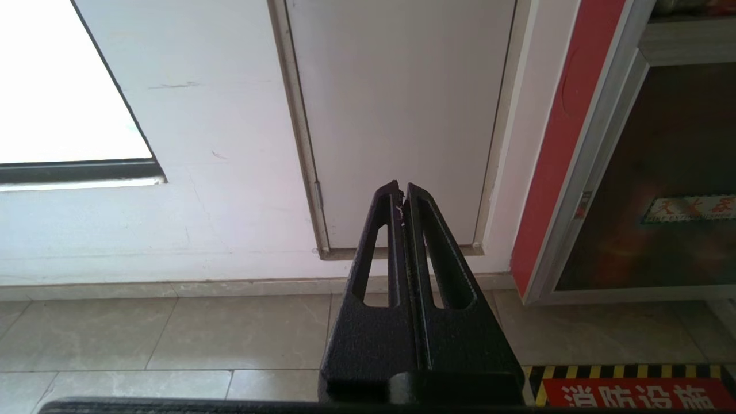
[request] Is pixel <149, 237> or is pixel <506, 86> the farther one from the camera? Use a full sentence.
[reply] Comparing pixel <506, 86> and pixel <149, 237>, the more distant object is pixel <149, 237>.
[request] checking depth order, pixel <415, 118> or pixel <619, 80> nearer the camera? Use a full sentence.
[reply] Of pixel <415, 118> and pixel <619, 80>, the camera is closer to pixel <619, 80>.
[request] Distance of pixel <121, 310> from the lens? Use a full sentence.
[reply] Pixel <121, 310> appears at a camera distance of 1.419 m.
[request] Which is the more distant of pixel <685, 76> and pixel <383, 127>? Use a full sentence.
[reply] Of pixel <685, 76> and pixel <383, 127>, the more remote from the camera is pixel <383, 127>.
